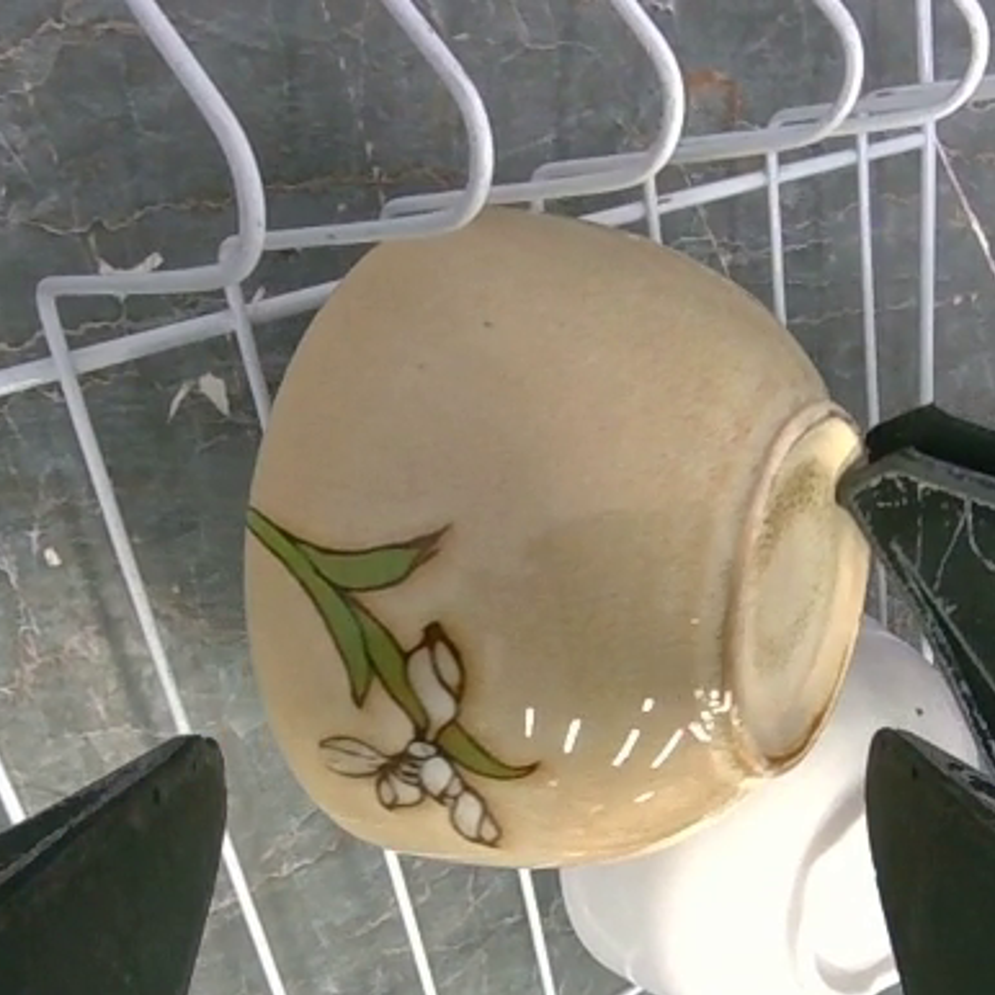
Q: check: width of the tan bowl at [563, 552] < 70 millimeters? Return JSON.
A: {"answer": false}
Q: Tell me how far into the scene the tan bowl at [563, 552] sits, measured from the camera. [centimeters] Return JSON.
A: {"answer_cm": 15.2}
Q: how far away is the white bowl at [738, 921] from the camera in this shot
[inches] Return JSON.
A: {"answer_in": 9.2}
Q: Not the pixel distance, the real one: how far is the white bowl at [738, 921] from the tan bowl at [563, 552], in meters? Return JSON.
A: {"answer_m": 0.115}
